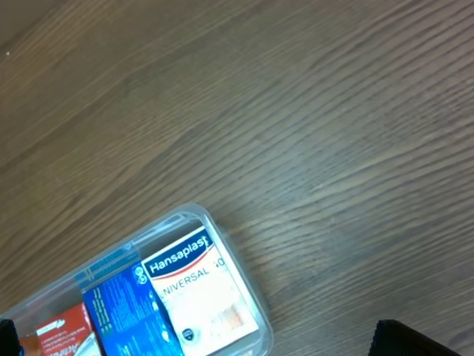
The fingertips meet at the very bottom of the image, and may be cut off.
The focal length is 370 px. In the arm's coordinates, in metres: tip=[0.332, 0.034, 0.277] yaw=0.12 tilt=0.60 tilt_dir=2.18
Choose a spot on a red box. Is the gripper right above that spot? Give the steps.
Red box: at (71, 349)
Spot straight below the gripper: (280, 267)
Gap right in the picture ≈ -0.216 m
Gap up in the picture ≈ -0.091 m
Picture right, in the arm's axes = (cos(yaw), sin(yaw)) = (cos(0.12), sin(0.12)) = (0.993, 0.120)
Picture up, in the arm's axes = (-sin(yaw), cos(yaw)) = (-0.120, 0.993)
Move = gap right * picture right + gap up * picture up = -0.216 * (0.993, 0.120) + (-0.091) * (-0.120, 0.993) = (-0.204, -0.116) m
New position = tip + move = (0.332, 0.034) + (-0.204, -0.116) = (0.128, -0.082) m
Length of the move = sqrt((-0.204)^2 + (-0.116)^2) = 0.235 m
Lined up (within 0.02 m)? 0.235 >= 0.02, so no
